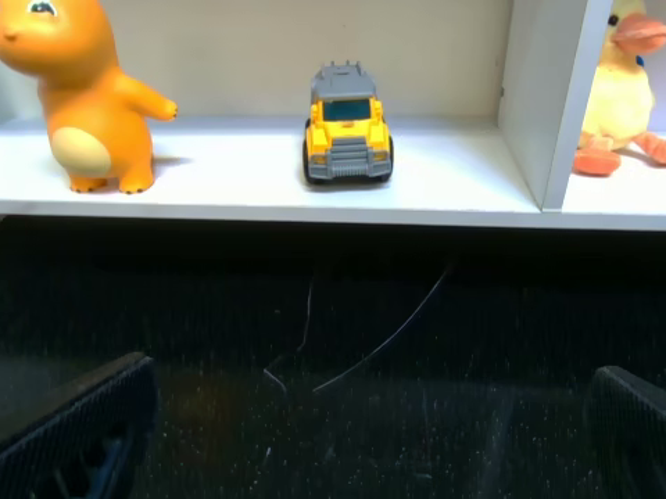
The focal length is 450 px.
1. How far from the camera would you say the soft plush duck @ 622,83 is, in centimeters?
roughly 31.6 cm
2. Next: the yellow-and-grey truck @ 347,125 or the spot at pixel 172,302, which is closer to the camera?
the yellow-and-grey truck @ 347,125
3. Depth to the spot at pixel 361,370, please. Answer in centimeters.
roughly 29.7 cm
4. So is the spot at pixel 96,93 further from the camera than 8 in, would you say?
yes
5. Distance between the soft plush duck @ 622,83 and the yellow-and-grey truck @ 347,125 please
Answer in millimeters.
roughly 203 mm
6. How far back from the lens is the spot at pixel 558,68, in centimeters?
roughly 26.6 cm
